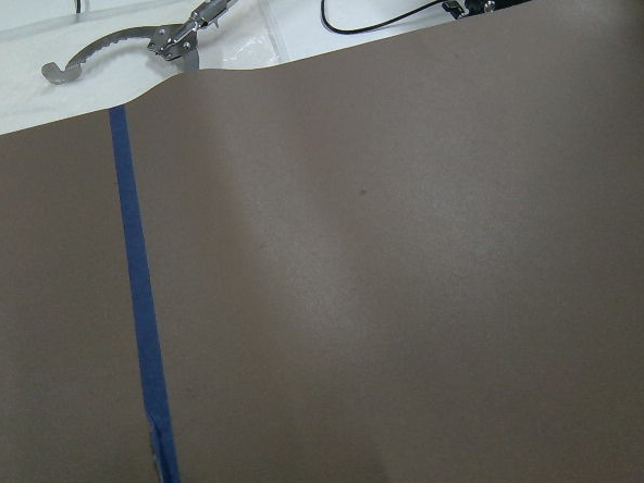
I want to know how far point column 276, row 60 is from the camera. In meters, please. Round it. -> about 0.50 meters
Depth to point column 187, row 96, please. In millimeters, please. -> about 315 millimeters
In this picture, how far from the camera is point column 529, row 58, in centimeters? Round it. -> about 32 centimeters
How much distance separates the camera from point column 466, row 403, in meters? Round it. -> about 0.21 meters
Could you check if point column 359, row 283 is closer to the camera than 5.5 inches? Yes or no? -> no
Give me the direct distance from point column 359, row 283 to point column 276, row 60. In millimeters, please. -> about 332 millimeters
